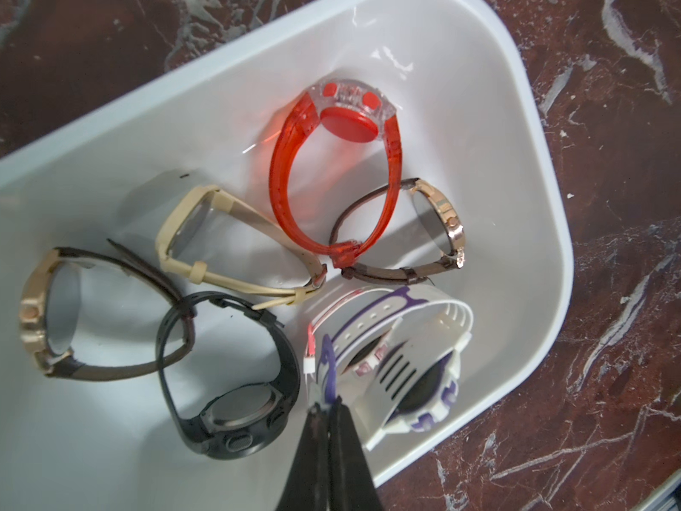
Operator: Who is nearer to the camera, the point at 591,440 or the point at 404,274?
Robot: The point at 404,274.
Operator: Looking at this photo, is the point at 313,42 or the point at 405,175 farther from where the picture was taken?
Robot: The point at 405,175.
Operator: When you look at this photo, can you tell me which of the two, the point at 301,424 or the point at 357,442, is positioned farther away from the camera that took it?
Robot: The point at 301,424.
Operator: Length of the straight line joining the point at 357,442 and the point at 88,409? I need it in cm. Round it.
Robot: 15 cm.
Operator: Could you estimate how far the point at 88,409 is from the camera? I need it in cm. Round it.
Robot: 14 cm.
